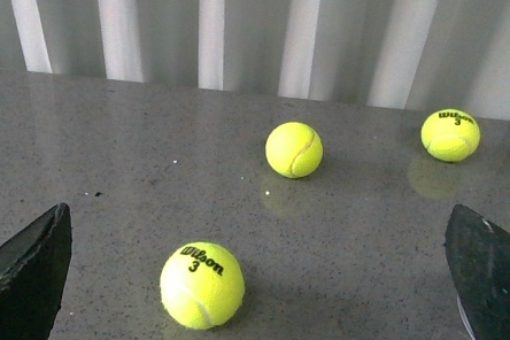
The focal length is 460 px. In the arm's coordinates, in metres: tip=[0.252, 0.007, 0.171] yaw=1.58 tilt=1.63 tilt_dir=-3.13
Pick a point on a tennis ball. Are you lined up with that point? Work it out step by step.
Tennis ball: pixel (202, 281)
Spot straight below the gripper: below the image
Gap right in the image ≈ -0.011 m
Gap up in the image ≈ 0.177 m
Image right, in the arm's axes = (cos(yaw), sin(yaw)) = (cos(1.58), sin(1.58)) = (-0.009, 1.000)
Image up, in the arm's axes = (-sin(yaw), cos(yaw)) = (-1.000, -0.009)
Move = gap right × image right + gap up × image up = -0.011 × (-0.009, 1.000) + 0.177 × (-1.000, -0.009) = (-0.177, -0.013) m
Target = tip + move = (0.252, 0.007) + (-0.177, -0.013) = (0.075, -0.006) m
Length of the move = √((-0.177)² + (-0.013)²) = 0.177 m
Lined up (within 0.02 m)? 0.177 ≥ 0.02, so no
